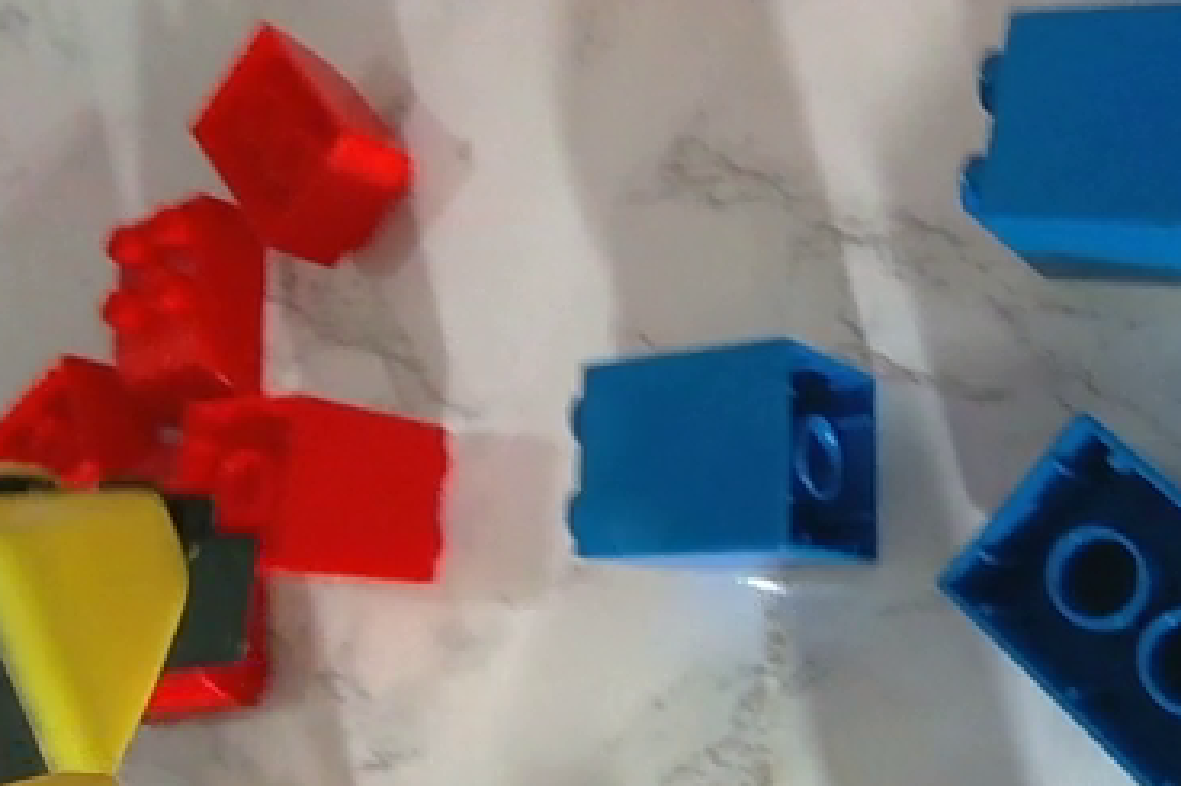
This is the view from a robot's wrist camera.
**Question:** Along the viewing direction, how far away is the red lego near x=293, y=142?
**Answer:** It's 27.1 cm away.

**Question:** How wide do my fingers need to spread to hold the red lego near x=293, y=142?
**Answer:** It measures about 3.5 cm.

